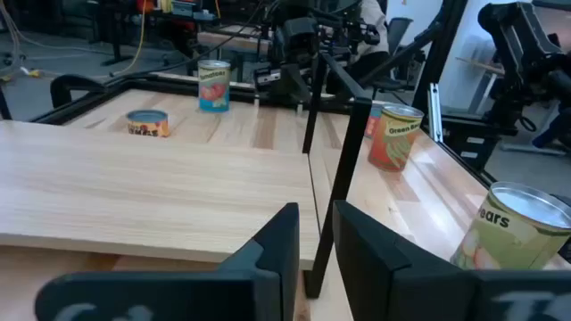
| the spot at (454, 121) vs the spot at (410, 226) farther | The spot at (454, 121) |
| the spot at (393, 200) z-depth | 0.409m |
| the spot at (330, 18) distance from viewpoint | 0.586m |
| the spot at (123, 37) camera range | 3.428m |
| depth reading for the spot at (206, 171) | 0.328m |
